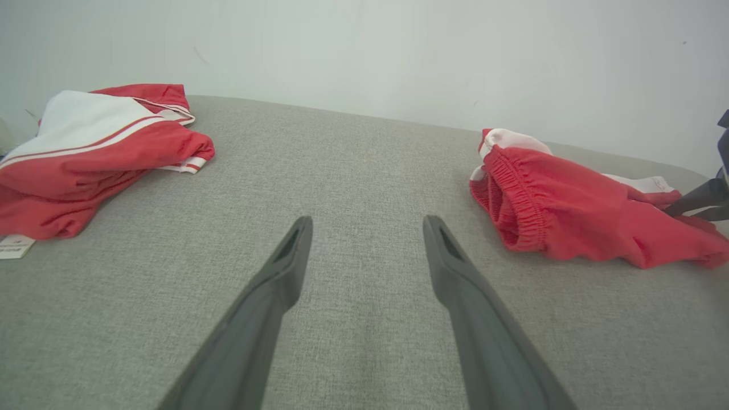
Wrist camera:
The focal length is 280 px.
**The wall @ (x=364, y=52) — depth? In inches, please. Tell me briefly.**
Close to 21.5 inches.

**I'd like the distance from the camera to the spot at pixel (x=468, y=20). In inches, please. Tell me briefly.**
19.9 inches or so.

**How far does the spot at pixel (x=338, y=389) lie from the point of view of this shot? In inches, please. Tell me briefly.**
I'd say 6.1 inches.

